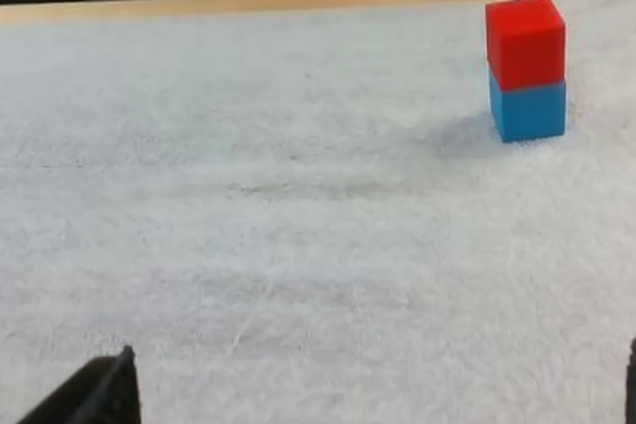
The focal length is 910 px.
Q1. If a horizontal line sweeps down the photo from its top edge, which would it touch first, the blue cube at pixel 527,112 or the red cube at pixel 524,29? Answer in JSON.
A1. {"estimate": "the red cube"}

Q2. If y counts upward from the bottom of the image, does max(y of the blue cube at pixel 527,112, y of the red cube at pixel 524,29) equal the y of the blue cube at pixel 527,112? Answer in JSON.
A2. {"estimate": "no"}

